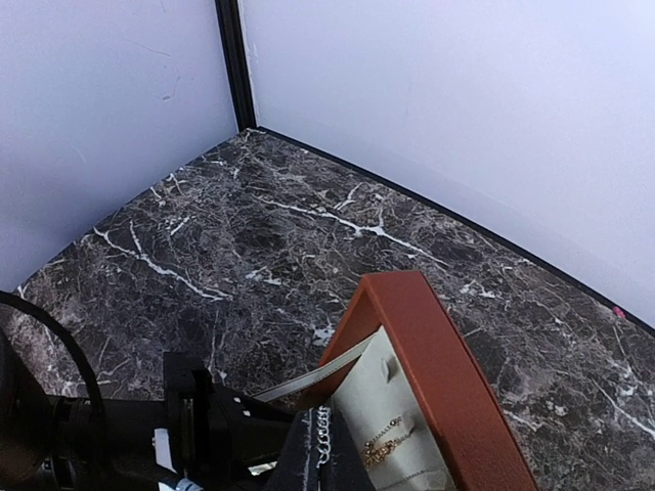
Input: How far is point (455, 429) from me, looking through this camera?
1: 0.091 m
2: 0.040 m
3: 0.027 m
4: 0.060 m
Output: 1
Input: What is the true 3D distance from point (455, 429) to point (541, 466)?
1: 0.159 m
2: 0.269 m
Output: 2
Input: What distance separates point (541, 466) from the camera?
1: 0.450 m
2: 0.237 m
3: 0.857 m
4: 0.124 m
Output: 2
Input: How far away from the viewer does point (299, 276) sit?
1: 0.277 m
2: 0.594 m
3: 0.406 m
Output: 3
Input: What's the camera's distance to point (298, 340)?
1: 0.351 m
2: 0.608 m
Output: 1
